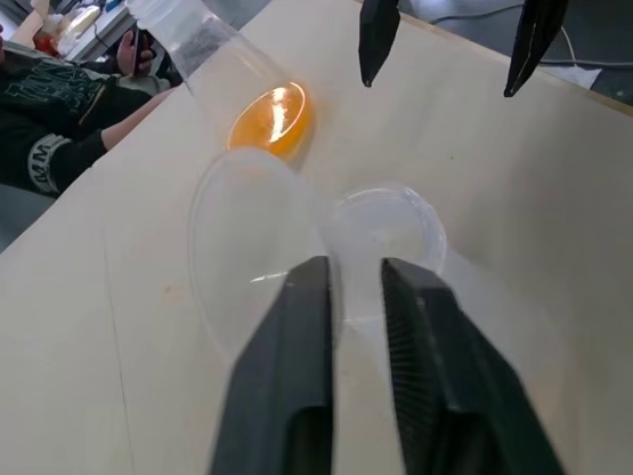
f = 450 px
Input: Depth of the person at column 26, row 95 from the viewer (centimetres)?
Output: 89.6
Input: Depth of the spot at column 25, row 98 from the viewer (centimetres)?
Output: 89.1
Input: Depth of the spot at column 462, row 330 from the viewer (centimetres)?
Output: 6.9
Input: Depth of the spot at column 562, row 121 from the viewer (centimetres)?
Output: 25.7
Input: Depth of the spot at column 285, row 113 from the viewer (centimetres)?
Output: 39.2
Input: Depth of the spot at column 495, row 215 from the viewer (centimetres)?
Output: 24.8
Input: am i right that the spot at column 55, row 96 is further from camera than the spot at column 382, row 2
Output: yes
